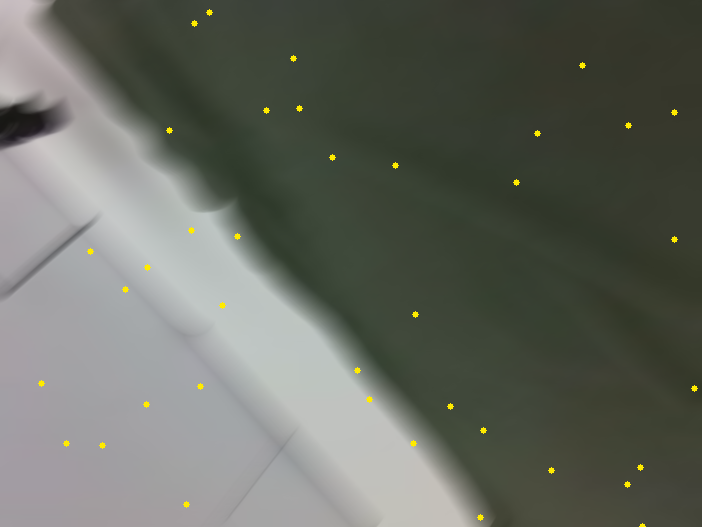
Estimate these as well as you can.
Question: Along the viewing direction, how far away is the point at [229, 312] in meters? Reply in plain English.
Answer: About 0.695 meters from the camera.

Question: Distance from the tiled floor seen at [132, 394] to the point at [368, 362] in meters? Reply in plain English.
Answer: Looks like 0.368 meters.

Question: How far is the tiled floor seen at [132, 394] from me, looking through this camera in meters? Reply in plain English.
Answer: The camera is 0.784 meters from the tiled floor seen at [132, 394].

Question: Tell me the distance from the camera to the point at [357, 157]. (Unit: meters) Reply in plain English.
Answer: 0.364 meters from the camera.

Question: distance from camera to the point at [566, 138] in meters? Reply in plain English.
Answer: That's 0.274 meters.

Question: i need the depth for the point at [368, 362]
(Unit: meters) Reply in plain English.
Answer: Its depth is about 0.546 meters.

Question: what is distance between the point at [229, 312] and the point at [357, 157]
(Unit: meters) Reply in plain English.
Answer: Roughly 0.373 meters in a straight line.

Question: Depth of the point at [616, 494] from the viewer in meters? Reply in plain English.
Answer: It's roughly 0.463 meters from the lens.

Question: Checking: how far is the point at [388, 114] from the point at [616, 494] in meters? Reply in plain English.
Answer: About 0.315 meters apart.

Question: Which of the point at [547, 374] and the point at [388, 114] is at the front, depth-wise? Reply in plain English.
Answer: That's the point at [388, 114].

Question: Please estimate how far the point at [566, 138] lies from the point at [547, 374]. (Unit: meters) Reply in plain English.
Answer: It's about 0.183 meters.

